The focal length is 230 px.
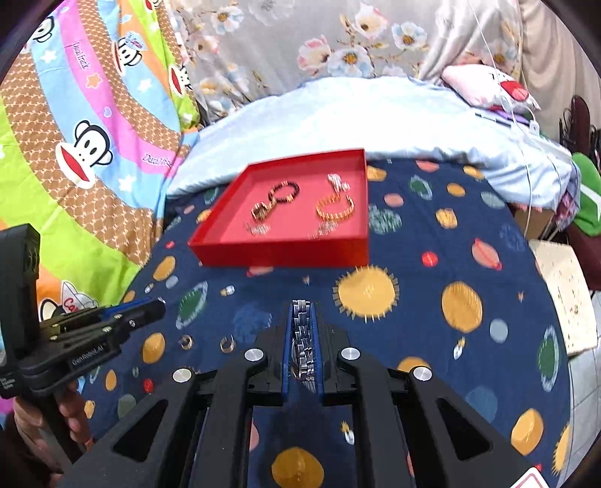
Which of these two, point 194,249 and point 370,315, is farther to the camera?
point 194,249

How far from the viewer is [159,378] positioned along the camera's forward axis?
0.220 meters

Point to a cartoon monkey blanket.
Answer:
[75,149]

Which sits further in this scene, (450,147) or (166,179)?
(166,179)

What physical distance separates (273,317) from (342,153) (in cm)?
31.4

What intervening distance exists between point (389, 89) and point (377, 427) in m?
1.109

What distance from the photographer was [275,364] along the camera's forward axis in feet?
0.254

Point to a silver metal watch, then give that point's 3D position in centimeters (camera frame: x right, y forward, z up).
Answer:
[304, 345], at (0.1, 10.9, -4.5)

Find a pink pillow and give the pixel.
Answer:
(488, 86)

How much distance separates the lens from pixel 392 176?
0.379 meters

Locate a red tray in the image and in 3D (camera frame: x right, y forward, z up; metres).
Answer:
(279, 251), at (-0.026, 0.270, 0.001)

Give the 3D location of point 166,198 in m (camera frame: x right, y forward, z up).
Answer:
(-0.361, 0.536, 0.145)

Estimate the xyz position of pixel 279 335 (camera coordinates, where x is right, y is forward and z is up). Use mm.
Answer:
(-9, 94, -35)

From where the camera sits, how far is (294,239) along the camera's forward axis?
0.252m

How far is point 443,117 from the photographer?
50.4cm

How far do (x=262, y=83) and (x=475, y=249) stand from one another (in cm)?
120.8

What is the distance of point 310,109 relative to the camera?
740 millimetres

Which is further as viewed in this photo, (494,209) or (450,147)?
(450,147)

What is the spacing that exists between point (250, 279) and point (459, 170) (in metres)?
0.427

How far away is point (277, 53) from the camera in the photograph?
0.811m

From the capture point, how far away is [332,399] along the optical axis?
0.066 meters
